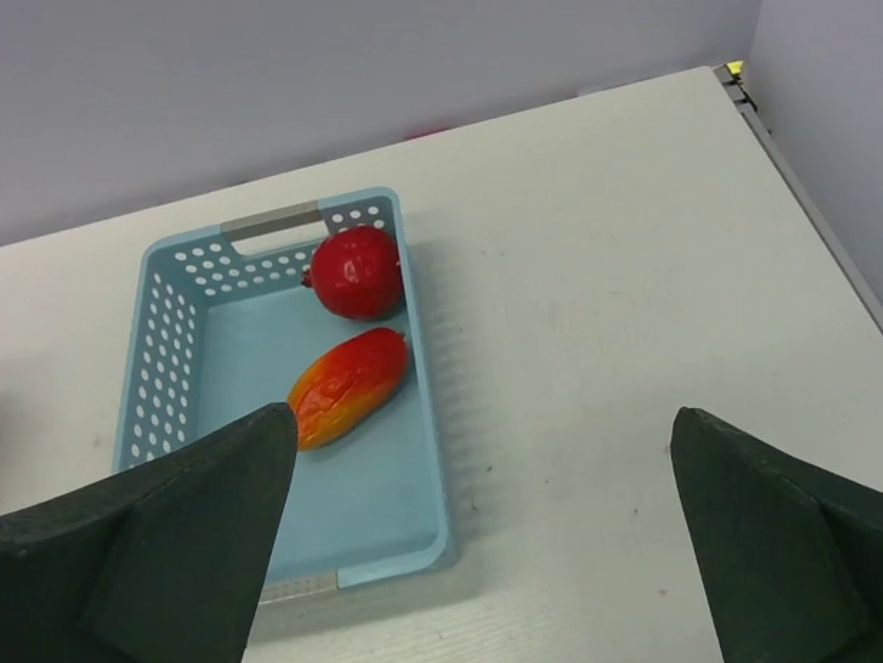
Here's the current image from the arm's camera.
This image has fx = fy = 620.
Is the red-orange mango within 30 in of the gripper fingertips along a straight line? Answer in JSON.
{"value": true}
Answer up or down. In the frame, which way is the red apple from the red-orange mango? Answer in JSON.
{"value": "up"}
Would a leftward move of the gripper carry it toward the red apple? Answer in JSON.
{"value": true}
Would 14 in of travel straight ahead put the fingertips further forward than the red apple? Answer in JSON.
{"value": true}
